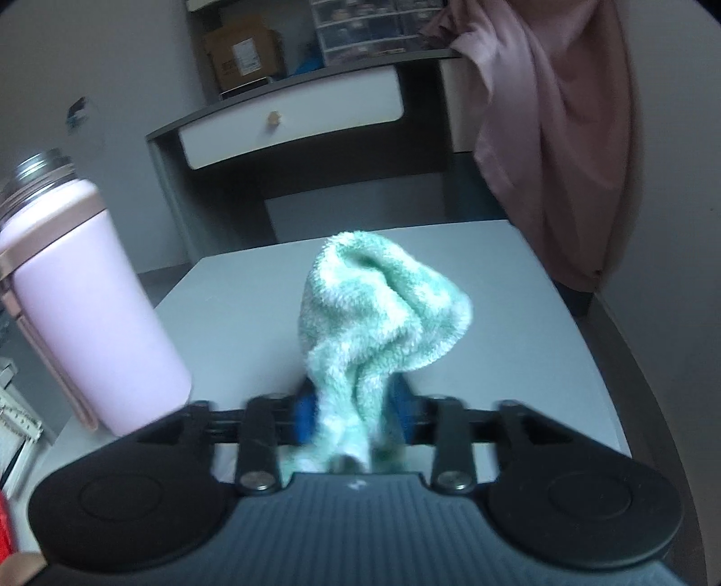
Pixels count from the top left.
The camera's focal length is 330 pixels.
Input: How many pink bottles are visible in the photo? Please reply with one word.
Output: One
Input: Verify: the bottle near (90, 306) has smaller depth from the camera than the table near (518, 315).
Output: yes
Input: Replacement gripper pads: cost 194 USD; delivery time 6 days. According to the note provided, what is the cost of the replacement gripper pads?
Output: The replacement gripper pads cost 194 USD.
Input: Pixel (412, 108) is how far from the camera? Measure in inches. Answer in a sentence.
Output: The camera is separated from pixel (412, 108) by 24.7 inches.
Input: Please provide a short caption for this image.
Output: Gripper holding a fluffy cloth above a table
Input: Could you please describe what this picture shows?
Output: A black gripper holds a fluffy green-and-white cloth over a pale table, with a pink bottle to the left and a desk and a draped pink fabric in the background.
